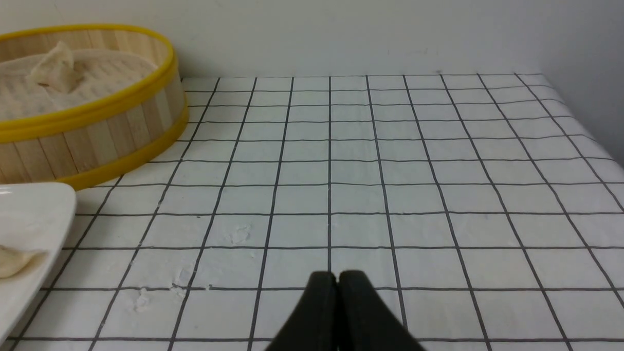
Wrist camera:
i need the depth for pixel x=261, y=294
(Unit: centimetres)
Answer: The camera is 30.6 cm from pixel x=261, y=294.
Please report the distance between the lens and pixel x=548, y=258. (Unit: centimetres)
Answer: Its depth is about 33.1 cm.
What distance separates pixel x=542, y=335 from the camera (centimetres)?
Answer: Looks like 27.8 cm.
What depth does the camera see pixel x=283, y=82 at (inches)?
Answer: Looks like 23.4 in.
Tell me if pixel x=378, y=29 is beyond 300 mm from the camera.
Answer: yes
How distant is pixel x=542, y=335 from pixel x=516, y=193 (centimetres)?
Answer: Straight line: 14.6 cm.
